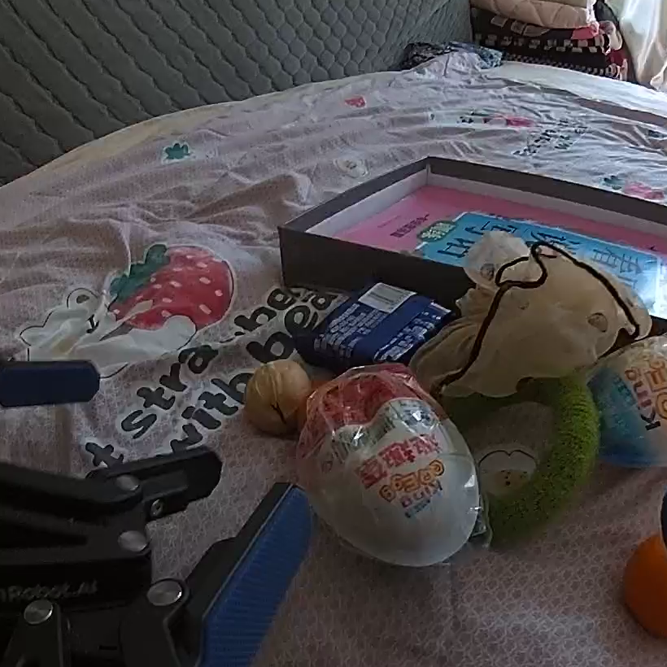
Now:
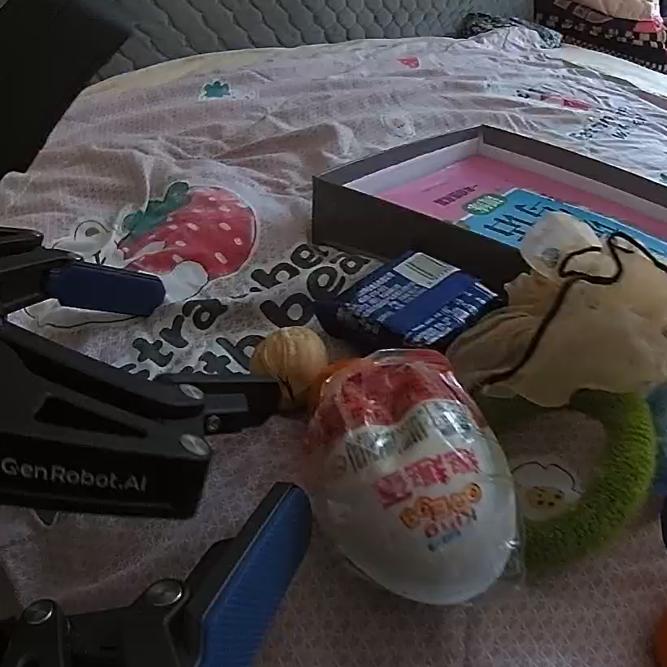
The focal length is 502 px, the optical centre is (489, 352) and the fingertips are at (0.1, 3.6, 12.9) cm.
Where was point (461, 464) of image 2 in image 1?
[424, 446]
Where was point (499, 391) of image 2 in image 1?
[457, 391]
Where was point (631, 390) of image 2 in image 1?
[568, 374]
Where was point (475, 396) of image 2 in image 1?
[435, 395]
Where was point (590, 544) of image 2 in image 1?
[548, 507]
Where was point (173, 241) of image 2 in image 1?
[160, 299]
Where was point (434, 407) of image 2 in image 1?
[398, 404]
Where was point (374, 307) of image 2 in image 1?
[345, 334]
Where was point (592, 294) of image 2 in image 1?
[522, 297]
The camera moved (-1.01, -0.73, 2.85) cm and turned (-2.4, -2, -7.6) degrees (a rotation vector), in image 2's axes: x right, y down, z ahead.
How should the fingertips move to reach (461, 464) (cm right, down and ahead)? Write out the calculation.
In image 1: (424, 446)
Lens distortion: small
Corrected for the turn = (424, 446) rotated by (2.4, 2, 7.6) degrees = (432, 416)
Disparity in y = 416 − 464 = -48 px
Pixels from centre = 416 − 352 = 64 px
Depth = (focal length × move down − pixels from centre × move ahead) ÷ disparity = (502 × (-0.73) − 64 × 2.85) ÷ (-48) = (-366.46 − 182.4) ÷ (-48) = -548.86 ÷ (-48) = 11.4 cm
Right of the camera = (x − centre x) × depth ÷ focal length = (461 − 489) × 11.4 ÷ 502 = -0.6 cm
Down from the camera = (y − centre y) × depth ÷ focal length = (464 − 352) × 11.4 ÷ 502 = 2.5 cm
Offset = (right, down, depth) − fingertips = (-0.6, 2.5, 11.4) − (0.1, 3.6, 12.9) = (-0.7, -1.1, -1.5) cm
Is that point where the fingertips would close? maybe
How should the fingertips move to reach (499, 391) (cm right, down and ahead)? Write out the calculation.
In image 1: (457, 391)
Lens distortion: small
Corrected for the turn = (457, 391) rotated by (2.4, 2, 7.6) degrees = (471, 367)
Disparity in x = 471 − 499 = -28 px
Pixels from centre = 471 − 489 = -18 px
Depth = (focal length × move right − pixels from centre × move ahead) ÷ disparity = (502 × (-1.01) − (-18) × 2.85) ÷ (-28) = (-507.02 − (-51.3)) ÷ (-28) = -455.72 ÷ (-28) = 16.3 cm
Right of the camera = (x − centre x) × depth ÷ focal length = (499 − 489) × 16.3 ÷ 502 = 0.3 cm
Down from the camera = (y − centre y) × depth ÷ focal length = (391 − 352) × 16.3 ÷ 502 = 1.3 cm
Offset = (right, down, depth) − fingertips = (0.3, 1.3, 16.3) − (0.1, 3.6, 12.9) = (0.2, -2.3, 3.4) cm
Is that point where the fingertips would close? no
